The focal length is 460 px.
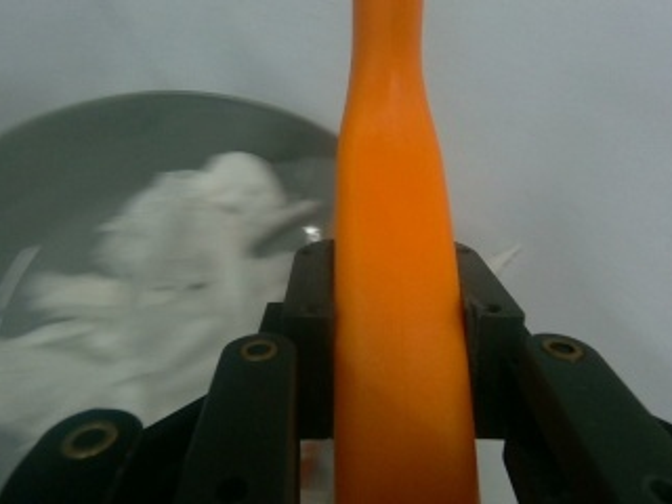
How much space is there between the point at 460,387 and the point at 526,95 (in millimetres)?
155

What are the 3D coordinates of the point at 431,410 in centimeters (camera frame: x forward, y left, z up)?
(7.3, -1.5, -2.5)

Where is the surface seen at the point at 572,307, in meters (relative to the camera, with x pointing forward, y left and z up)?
(0.150, -0.079, -0.019)

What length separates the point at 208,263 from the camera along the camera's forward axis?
170mm

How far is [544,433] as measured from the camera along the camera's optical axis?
0.060 metres

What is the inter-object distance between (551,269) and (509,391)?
0.095 metres

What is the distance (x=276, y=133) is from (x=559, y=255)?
0.397ft

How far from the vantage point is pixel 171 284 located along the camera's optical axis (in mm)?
170

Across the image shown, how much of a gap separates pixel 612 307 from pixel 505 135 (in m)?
0.077

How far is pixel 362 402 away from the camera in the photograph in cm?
7.5

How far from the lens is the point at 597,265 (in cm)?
15.6

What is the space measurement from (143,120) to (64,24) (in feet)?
0.381

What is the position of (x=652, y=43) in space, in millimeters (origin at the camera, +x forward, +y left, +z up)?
(191, -134, 89)

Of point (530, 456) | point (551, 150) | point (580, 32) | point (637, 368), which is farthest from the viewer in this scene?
point (580, 32)

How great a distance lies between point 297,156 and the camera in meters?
0.190

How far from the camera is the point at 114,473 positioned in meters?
0.051

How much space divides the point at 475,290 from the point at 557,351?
0.059 ft

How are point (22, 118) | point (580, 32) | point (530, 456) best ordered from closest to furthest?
point (530, 456)
point (580, 32)
point (22, 118)

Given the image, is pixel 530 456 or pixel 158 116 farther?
pixel 158 116

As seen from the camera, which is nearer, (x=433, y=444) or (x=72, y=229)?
(x=433, y=444)

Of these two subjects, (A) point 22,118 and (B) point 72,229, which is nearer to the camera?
(B) point 72,229

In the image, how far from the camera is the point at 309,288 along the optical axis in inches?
3.40

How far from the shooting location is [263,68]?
0.715 feet
